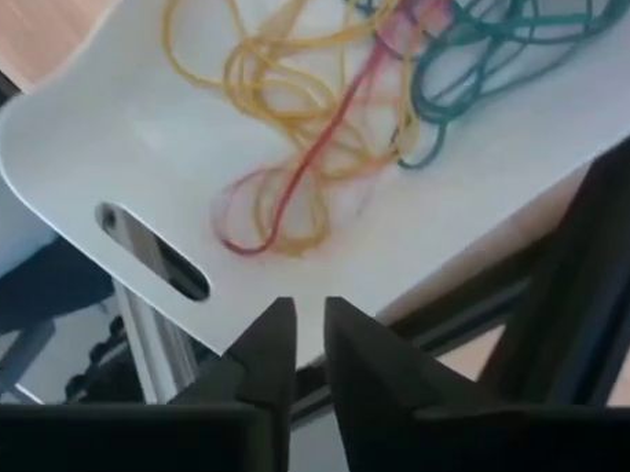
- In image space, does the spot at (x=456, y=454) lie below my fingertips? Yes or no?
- Yes.
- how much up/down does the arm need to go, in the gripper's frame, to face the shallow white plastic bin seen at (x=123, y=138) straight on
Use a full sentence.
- In the tool frame, the up-or-down offset from the tool line to the shallow white plastic bin is 25 mm up.
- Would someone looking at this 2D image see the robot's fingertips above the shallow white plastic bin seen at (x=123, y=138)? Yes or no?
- No.
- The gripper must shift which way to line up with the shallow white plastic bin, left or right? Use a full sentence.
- To line up with the shallow white plastic bin, the gripper must shift left.
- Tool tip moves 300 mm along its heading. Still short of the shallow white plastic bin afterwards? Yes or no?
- no
